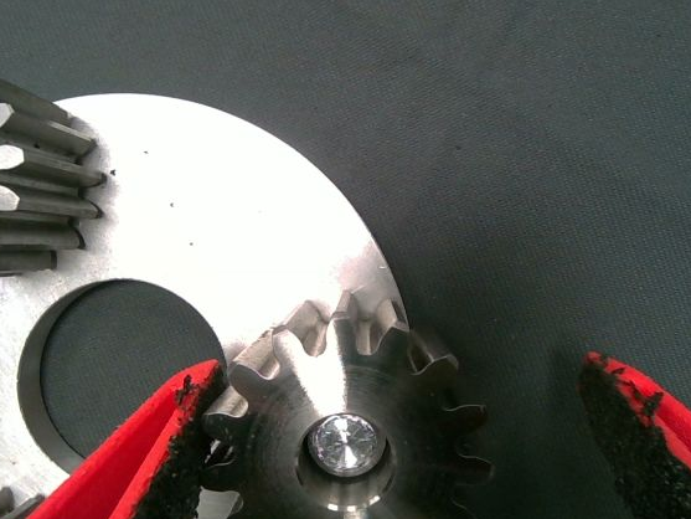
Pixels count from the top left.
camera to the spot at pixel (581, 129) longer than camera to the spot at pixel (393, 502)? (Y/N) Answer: Y
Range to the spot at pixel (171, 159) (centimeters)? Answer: 11.4
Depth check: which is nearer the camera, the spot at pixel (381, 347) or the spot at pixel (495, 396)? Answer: spot at pixel (381, 347)
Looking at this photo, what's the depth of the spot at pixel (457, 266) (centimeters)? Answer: 11.9
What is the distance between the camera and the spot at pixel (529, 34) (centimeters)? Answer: 11.8
